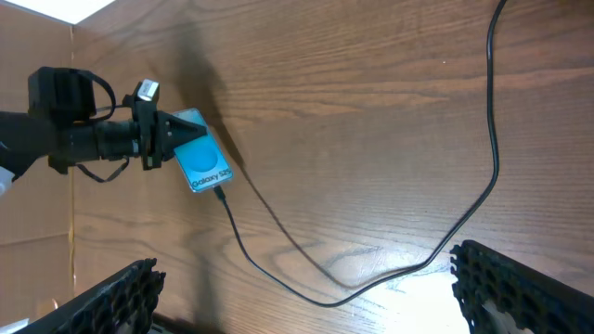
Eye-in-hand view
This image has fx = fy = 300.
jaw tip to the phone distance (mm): 406
